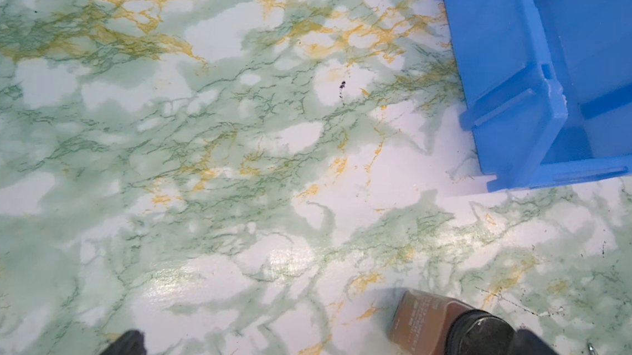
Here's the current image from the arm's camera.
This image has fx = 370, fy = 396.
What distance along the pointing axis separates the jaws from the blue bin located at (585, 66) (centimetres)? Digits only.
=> 31.0
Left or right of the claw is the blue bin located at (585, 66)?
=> right
